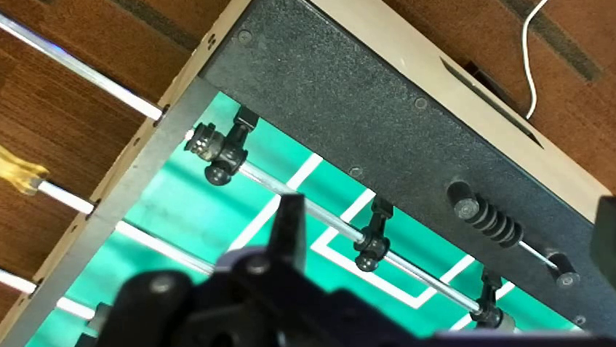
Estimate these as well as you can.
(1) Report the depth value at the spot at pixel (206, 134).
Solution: ~58.5cm
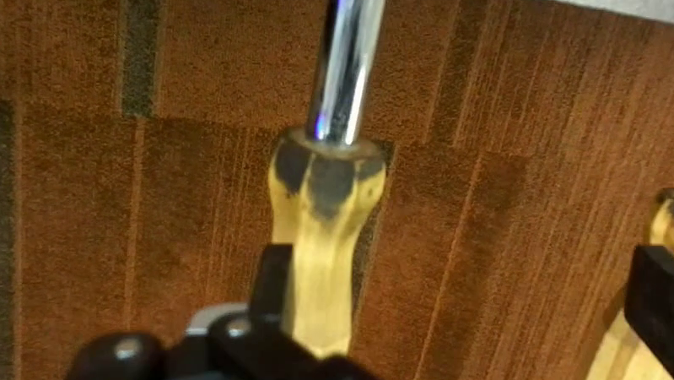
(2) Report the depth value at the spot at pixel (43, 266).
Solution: ~104.7cm
